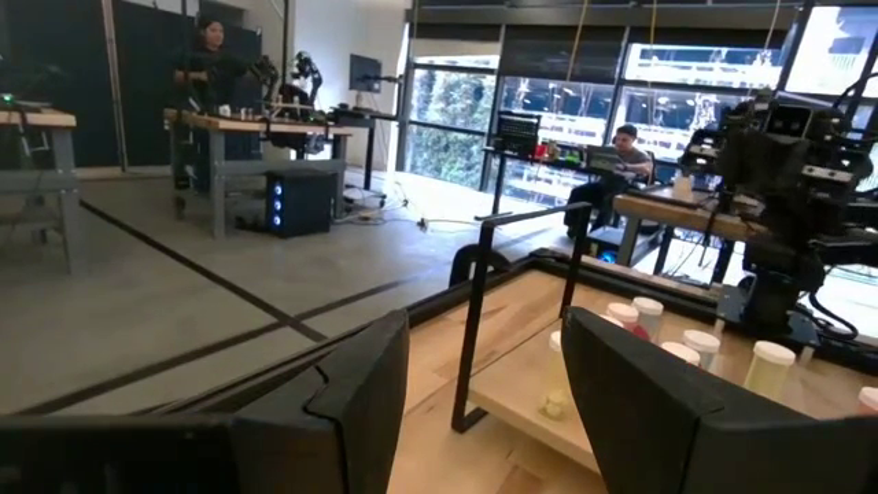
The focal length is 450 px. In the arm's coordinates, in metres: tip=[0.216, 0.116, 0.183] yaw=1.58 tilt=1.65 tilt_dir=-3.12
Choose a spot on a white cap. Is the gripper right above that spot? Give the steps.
White cap: pixel (770, 350)
Spot straight below the gripper: below the picture
Error right in the picture ≈ 0.260 m
Error up in the picture ≈ 0.214 m
Picture right, in the arm's axes = (cos(yaw), sin(yaw)) = (cos(1.58), sin(1.58)) = (-0.009, 1.000)
Picture up, in the arm's axes = (-sin(yaw), cos(yaw)) = (-1.000, -0.009)
Move = error right * picture right + error up * picture up = 0.260 * (-0.009, 1.000) + 0.214 * (-1.000, -0.009) = (-0.216, 0.258) m
Goal = tip + move = (0.216, 0.116) + (-0.216, 0.258) = (0.000, 0.374) m
Length of the move = sqrt((-0.216)^2 + 0.258^2) = 0.336 m
Lined up (within 0.02 m)? 0.336 >= 0.02, so no
